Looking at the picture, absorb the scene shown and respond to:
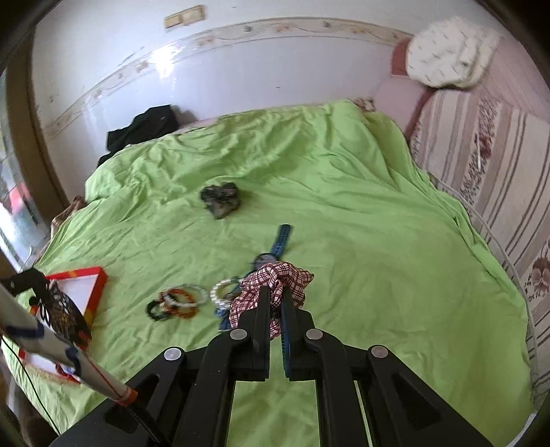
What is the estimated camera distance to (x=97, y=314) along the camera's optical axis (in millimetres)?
286

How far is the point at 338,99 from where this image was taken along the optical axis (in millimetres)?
679

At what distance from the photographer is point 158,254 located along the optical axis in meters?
0.398

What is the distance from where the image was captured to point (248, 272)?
344mm

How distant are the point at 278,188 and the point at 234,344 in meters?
0.472

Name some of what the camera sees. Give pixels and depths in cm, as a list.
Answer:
- plaid scrunchie [275, 280]: 13.4 cm

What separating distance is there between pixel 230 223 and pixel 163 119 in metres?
0.555

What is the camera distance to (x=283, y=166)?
520mm

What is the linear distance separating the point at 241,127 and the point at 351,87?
0.510m

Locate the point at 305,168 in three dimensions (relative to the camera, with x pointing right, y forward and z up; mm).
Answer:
(87, 515, 177)

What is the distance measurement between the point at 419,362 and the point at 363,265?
175 millimetres

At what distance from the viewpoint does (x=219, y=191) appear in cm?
46.2

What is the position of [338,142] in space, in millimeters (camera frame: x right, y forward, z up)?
(161, 454, 228)

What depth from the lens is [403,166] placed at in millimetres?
460

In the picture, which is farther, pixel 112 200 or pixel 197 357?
pixel 112 200

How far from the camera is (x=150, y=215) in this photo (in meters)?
0.536

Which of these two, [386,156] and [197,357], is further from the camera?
[386,156]

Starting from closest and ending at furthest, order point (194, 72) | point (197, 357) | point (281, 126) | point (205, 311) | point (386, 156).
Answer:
1. point (197, 357)
2. point (205, 311)
3. point (386, 156)
4. point (281, 126)
5. point (194, 72)
